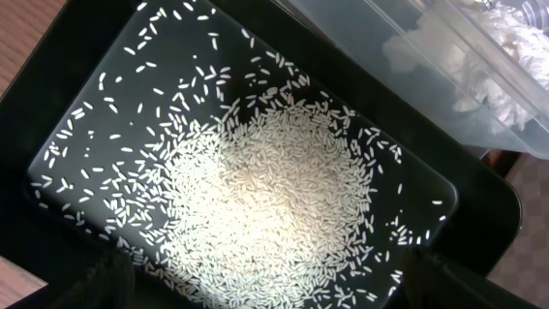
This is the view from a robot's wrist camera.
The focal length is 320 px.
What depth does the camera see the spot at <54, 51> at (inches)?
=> 6.2
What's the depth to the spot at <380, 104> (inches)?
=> 7.4
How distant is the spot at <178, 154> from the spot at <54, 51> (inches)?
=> 3.3
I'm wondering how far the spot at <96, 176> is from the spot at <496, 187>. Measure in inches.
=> 9.5
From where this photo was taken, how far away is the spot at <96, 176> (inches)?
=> 7.6
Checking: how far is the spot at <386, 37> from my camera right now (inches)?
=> 7.5
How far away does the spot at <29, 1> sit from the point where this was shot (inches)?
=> 7.2
